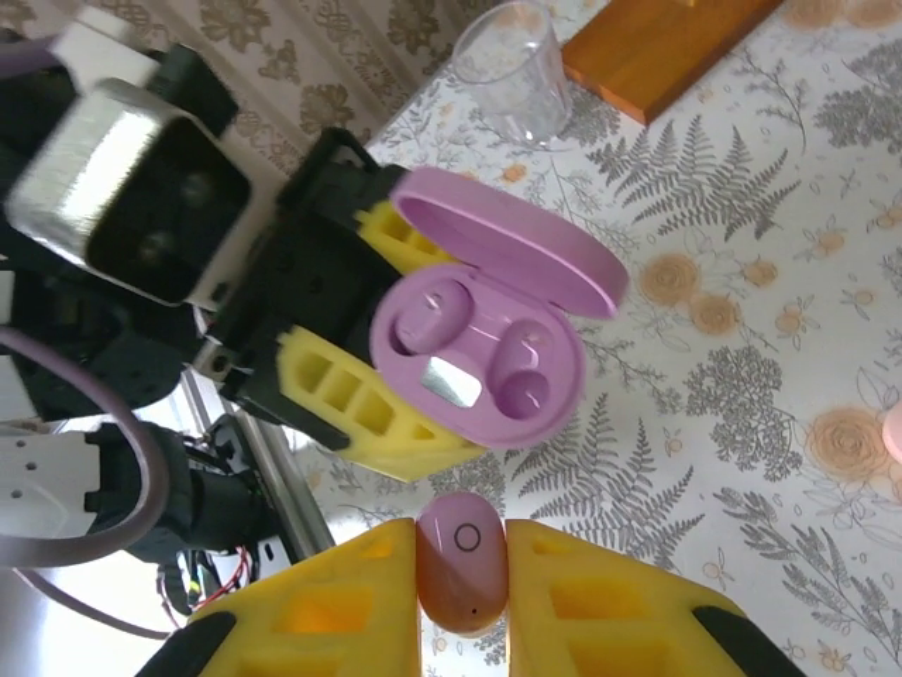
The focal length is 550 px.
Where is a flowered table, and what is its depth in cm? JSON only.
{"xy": [761, 254], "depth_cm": 36.2}
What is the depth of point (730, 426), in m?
0.334
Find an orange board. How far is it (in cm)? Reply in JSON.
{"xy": [663, 43], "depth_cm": 44.2}
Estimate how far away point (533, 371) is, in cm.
13.7
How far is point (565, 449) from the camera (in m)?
0.377
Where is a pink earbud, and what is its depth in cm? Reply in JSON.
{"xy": [461, 564], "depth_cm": 8.2}
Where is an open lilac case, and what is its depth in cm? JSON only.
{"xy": [479, 360], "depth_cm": 13.8}
